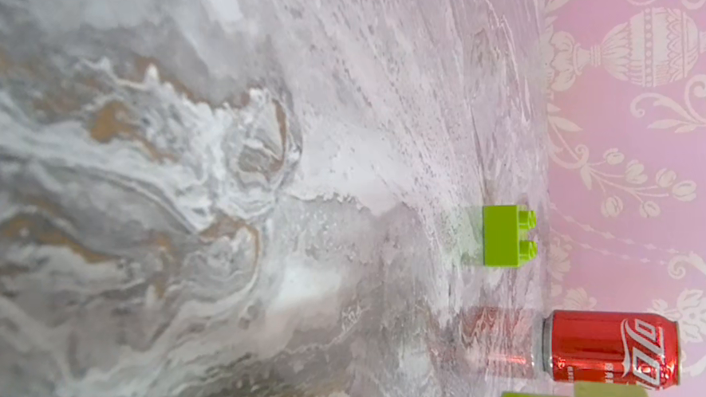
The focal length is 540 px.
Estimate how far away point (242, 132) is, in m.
0.108
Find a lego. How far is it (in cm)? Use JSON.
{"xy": [506, 221], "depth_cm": 29.4}
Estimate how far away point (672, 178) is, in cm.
60.3
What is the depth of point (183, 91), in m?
0.093
